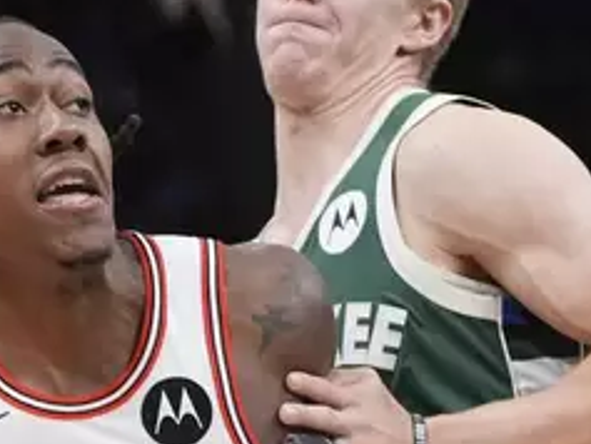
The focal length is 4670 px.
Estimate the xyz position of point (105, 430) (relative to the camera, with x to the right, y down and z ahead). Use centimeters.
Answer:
(-26, 29, 646)

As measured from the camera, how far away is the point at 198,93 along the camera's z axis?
91.9 ft

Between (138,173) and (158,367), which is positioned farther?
(138,173)

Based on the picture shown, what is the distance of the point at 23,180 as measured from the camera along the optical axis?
6.53 meters

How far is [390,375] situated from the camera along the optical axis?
7056mm

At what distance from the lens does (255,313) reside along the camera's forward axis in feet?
21.9

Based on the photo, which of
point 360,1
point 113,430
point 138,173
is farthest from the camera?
point 138,173

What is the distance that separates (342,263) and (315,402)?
2.16 feet

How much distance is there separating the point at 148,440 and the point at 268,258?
0.49 m

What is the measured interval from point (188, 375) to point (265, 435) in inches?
5.4

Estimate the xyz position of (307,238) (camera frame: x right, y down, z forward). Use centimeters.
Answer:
(2, 3, 741)

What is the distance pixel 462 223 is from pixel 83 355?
2.10ft

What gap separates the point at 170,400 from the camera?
6.52m

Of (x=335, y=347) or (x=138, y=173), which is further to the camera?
(x=138, y=173)

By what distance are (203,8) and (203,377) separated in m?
21.1

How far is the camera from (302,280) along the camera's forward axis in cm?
678

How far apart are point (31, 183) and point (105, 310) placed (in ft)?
0.83

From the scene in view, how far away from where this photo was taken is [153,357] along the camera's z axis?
656 centimetres

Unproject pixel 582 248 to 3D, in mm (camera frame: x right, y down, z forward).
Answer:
(409, 38, 6688)

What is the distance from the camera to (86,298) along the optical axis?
668cm

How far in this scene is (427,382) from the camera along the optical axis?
704 cm

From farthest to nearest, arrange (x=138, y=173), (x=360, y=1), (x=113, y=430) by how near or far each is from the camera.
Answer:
(x=138, y=173) > (x=360, y=1) > (x=113, y=430)
